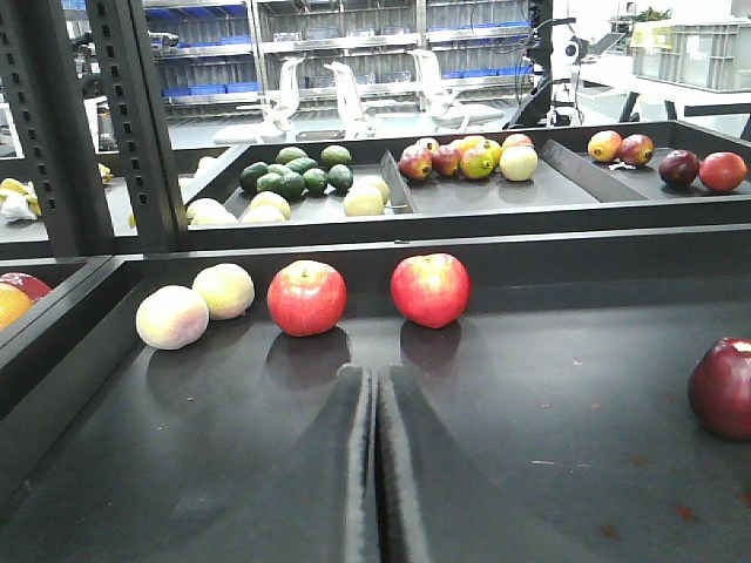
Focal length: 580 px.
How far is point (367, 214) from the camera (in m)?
1.038
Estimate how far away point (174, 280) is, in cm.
83.2
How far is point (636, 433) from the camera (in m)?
0.520
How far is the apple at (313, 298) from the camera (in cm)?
70.3
